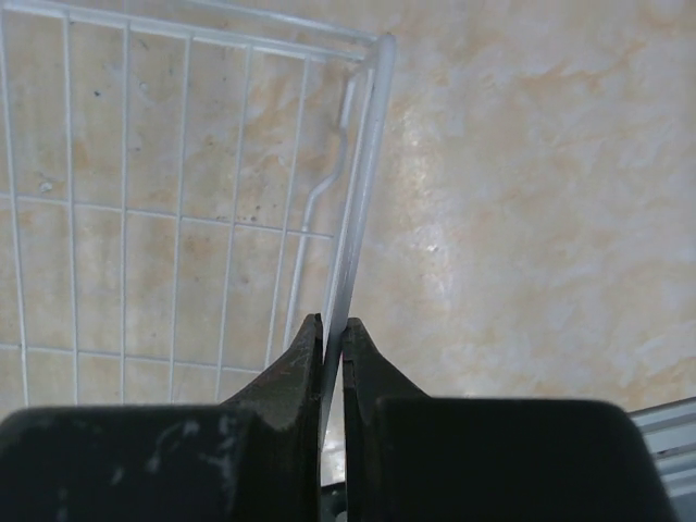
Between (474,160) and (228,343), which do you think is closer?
(474,160)

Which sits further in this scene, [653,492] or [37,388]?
[37,388]

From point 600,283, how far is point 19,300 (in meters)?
0.384

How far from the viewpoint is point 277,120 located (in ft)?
0.808

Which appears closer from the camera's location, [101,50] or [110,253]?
[101,50]

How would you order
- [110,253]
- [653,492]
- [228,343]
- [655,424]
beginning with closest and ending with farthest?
1. [653,492]
2. [110,253]
3. [228,343]
4. [655,424]

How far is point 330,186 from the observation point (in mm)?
260

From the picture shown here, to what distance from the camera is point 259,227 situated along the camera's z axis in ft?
0.866

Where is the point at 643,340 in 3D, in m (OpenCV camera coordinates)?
(0.217, 0.056, 0.310)

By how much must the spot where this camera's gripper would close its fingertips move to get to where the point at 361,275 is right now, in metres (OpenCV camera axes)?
(0.013, -0.013, 0.130)

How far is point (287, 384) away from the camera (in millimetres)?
87

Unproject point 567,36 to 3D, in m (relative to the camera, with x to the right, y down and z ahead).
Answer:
(0.127, -0.132, 0.243)

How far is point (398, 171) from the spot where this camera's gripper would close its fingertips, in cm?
14.0

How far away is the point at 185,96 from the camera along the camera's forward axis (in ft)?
0.779

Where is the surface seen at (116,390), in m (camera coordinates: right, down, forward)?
(-0.161, 0.088, 0.294)

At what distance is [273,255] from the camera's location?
0.890ft

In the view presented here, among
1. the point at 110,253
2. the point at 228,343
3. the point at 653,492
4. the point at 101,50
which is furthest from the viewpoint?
the point at 228,343

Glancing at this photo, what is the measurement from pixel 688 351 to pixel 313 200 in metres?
0.301

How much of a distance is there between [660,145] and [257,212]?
257 millimetres

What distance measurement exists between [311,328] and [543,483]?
10.0 centimetres

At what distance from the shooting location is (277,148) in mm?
251

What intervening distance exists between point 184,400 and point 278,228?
0.143 meters

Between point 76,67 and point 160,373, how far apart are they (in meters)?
0.194

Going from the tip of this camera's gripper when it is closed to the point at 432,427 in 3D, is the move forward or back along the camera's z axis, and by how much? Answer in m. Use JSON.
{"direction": "back", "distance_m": 0.116}

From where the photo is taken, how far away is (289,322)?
0.286 metres

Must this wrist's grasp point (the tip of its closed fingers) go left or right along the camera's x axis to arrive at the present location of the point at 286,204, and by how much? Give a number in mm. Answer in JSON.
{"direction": "left", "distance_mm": 34}

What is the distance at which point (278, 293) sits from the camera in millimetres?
279
